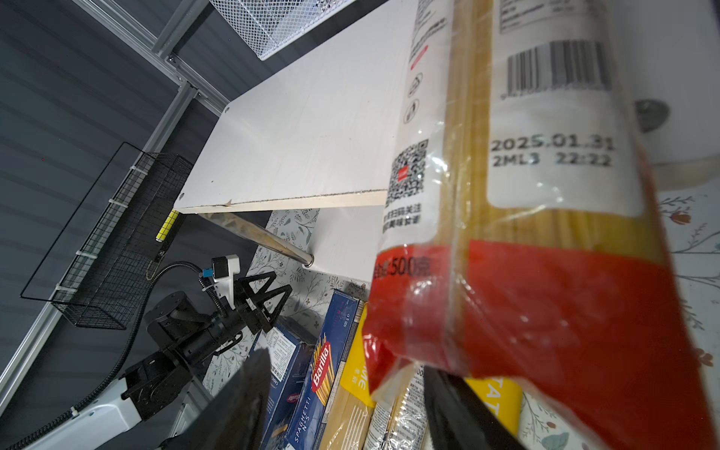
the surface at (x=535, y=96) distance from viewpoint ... 79 millimeters
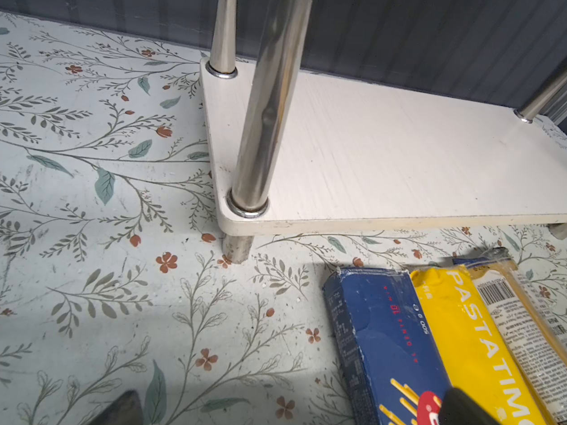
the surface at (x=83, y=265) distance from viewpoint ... 226 millimeters
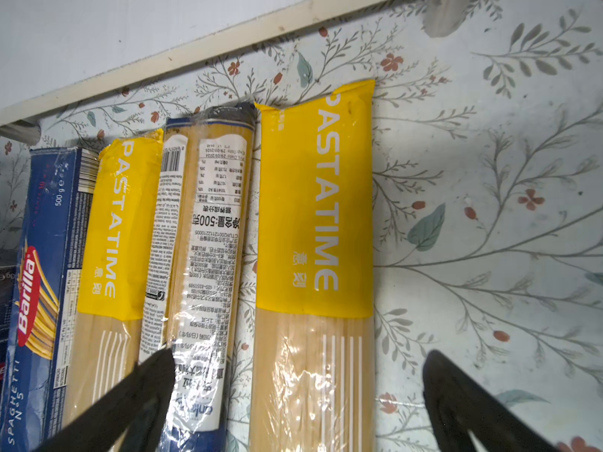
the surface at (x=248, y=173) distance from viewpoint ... 205 millimeters
